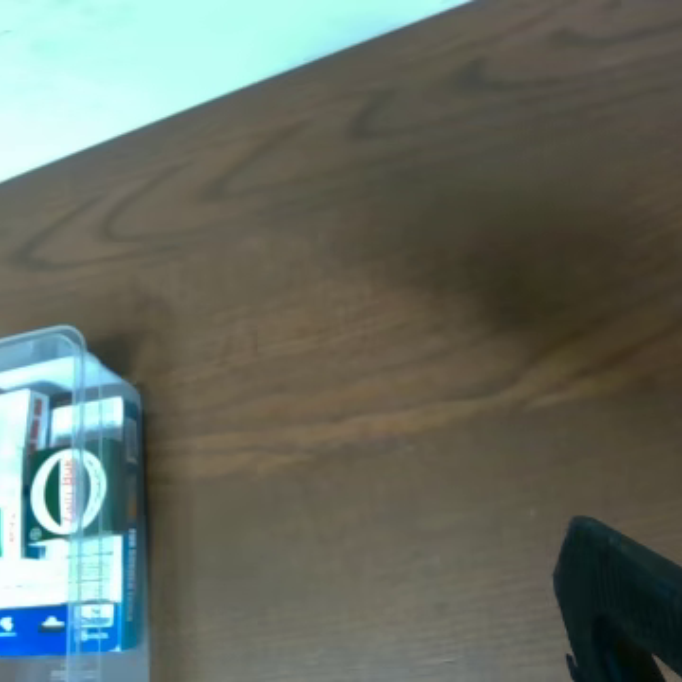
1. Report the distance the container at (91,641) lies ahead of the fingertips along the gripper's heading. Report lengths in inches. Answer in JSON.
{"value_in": 7.9}
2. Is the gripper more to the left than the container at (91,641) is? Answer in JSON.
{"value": false}
